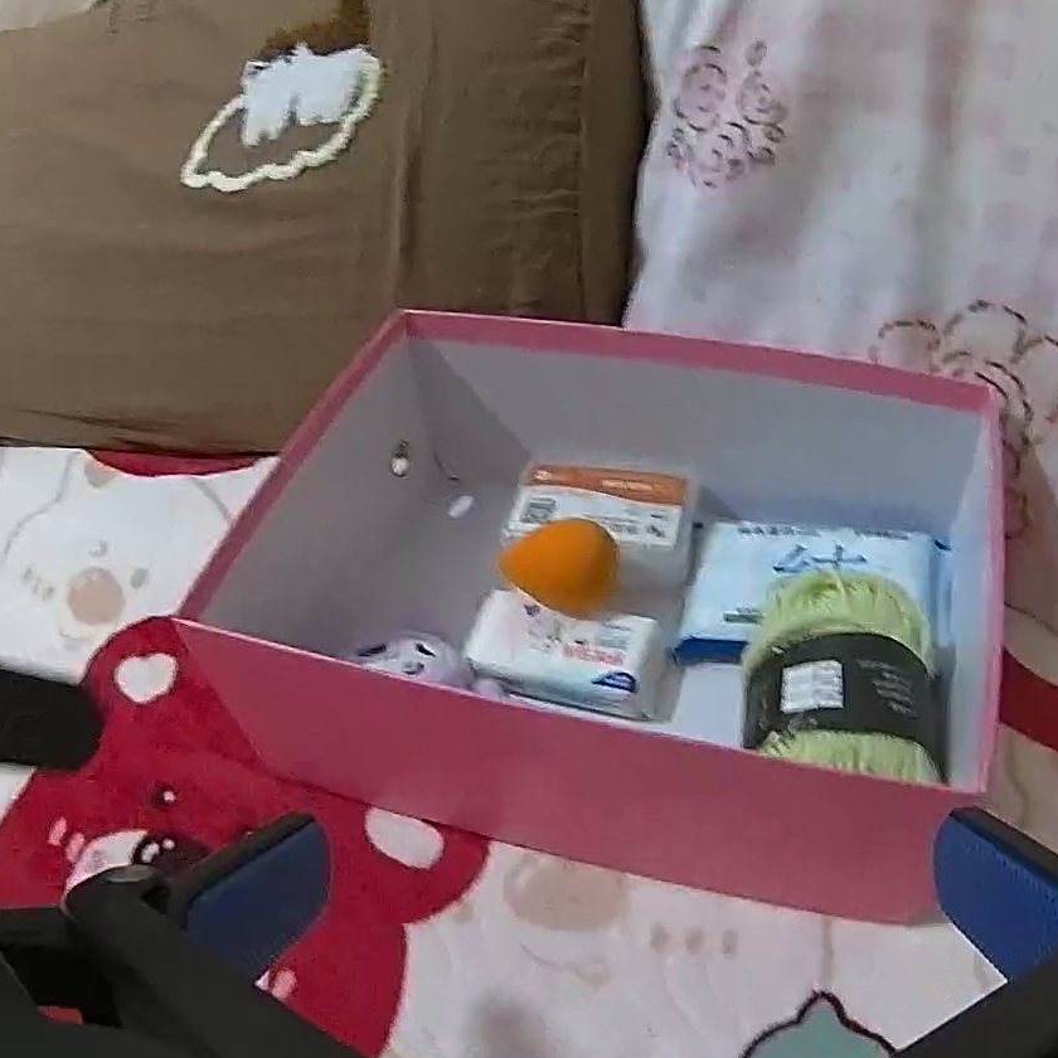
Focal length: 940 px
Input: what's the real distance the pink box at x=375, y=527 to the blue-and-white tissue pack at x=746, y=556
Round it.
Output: ~7 inches
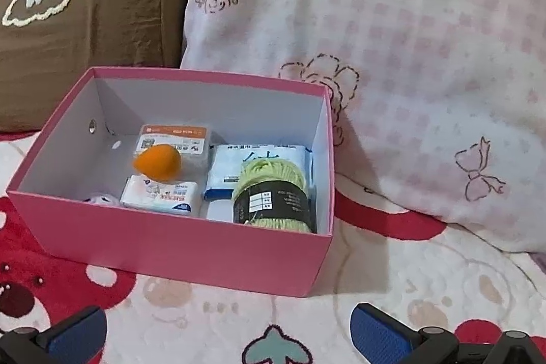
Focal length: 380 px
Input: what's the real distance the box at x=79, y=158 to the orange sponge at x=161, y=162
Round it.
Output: ~4 inches
